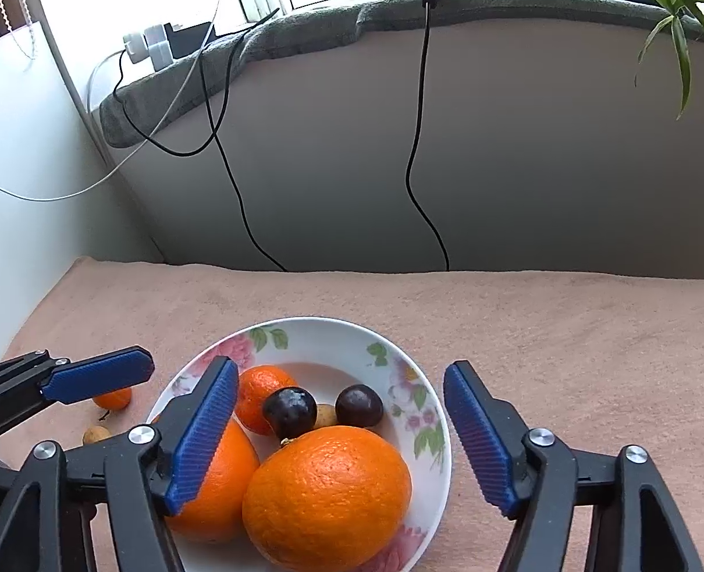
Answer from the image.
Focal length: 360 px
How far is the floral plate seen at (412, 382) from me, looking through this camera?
17.8 centimetres.
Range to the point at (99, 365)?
13.4 centimetres.
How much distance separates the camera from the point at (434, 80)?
28.2 centimetres.
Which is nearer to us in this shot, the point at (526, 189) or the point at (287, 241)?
The point at (526, 189).
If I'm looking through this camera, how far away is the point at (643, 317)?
18.9 centimetres.
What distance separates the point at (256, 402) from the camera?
18.0 centimetres.
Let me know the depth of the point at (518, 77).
25.7 centimetres.
